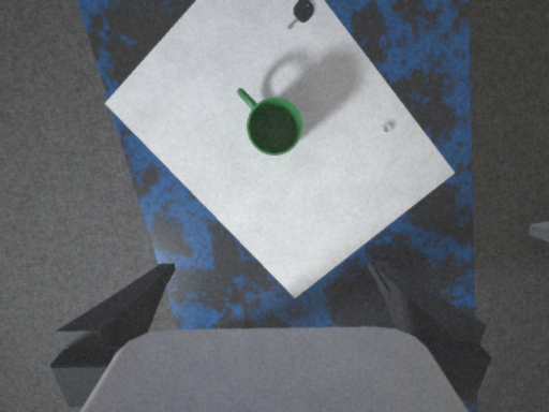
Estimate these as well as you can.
Question: How far back from the lens is the key at (301, 12)? Measure in inches. Just the number.
Answer: 14.8

Question: Work out whether the mug at (272, 124) or point (538, 259) is the more distant one.
Answer: point (538, 259)

Question: What's the length of the vector from the mug at (272, 124) to the key at (301, 12)? Measure in inches. Just the number.
Answer: 6.3

Question: Looking at this photo, what's the depth of point (115, 176)? Measure in inches. Just the number.
Answer: 50.5

Question: For point (509, 317) and point (406, 68), which is farther from the camera?
Answer: point (509, 317)

Question: Tell me the distance between point (115, 176) and point (538, 259). Measure in inches. Just the number.
Answer: 85.4

